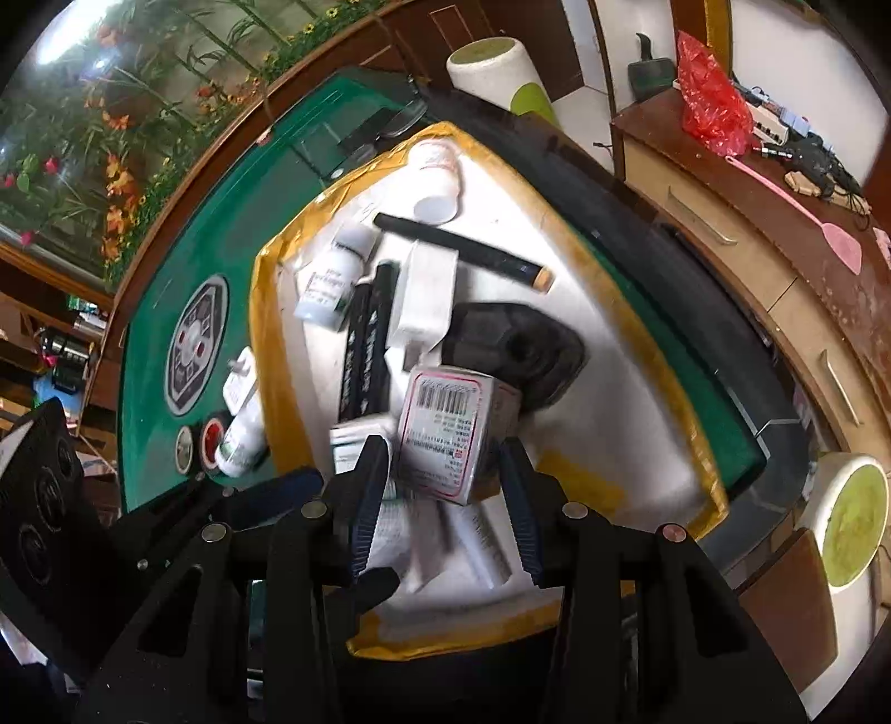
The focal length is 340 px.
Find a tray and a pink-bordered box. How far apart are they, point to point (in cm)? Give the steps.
Tray: at (262, 312), depth ≈ 22.0 cm
Pink-bordered box: at (446, 429), depth ≈ 11.5 cm
Offset in the image plane ≈ 14.2 cm
Depth offset = 22.0 − 11.5 = 10.5 cm
Total distance = √(offset in the image plane² + depth offset²) = √(14.2² + 10.5²) = 17.7 cm
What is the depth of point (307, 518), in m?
0.07
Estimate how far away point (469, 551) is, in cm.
15.3
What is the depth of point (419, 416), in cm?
12.1
